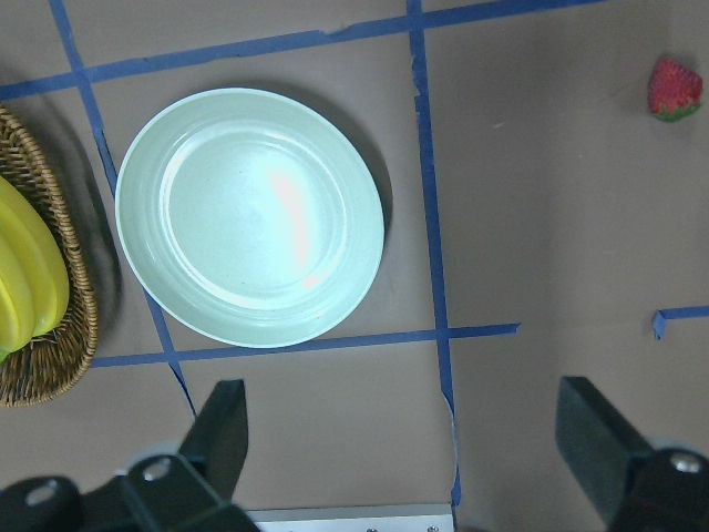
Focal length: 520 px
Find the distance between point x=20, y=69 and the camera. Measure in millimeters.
368 millimeters
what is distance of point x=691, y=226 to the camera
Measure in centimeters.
37.7 centimeters
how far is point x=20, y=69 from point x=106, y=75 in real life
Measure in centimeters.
6.4 centimeters
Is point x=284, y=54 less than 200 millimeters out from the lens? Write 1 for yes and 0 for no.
0
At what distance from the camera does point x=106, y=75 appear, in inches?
14.4 inches
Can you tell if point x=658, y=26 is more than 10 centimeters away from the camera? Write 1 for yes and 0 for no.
1
